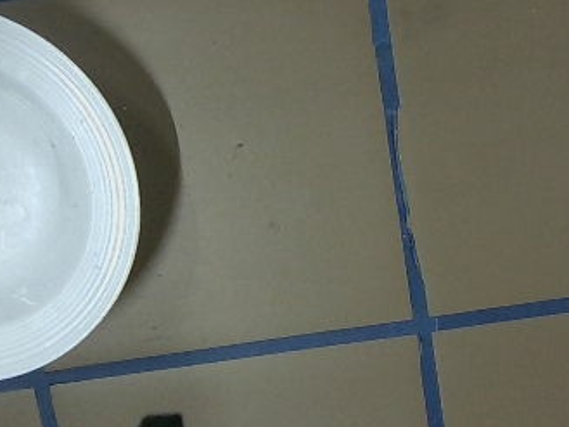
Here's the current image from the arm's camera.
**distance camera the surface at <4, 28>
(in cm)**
The depth is 44.5 cm.

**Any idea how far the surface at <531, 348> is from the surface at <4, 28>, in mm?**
About 364 mm apart.

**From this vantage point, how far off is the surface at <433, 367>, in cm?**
That's 51.1 cm.

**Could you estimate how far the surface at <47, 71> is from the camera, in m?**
The surface at <47, 71> sits about 0.449 m away.

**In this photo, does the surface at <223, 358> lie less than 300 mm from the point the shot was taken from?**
No

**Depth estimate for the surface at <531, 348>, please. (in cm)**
It's about 50.1 cm away.

